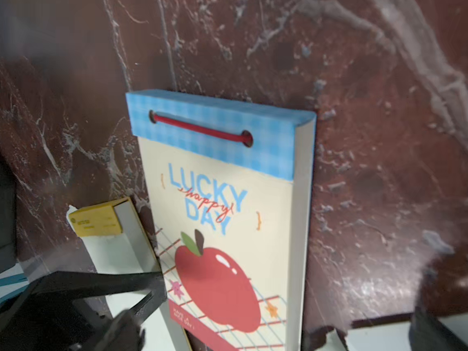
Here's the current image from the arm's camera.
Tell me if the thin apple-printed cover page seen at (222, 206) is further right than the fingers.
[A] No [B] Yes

[A]

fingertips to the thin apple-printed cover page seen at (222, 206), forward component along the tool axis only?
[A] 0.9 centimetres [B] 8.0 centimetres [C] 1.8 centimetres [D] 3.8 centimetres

[D]

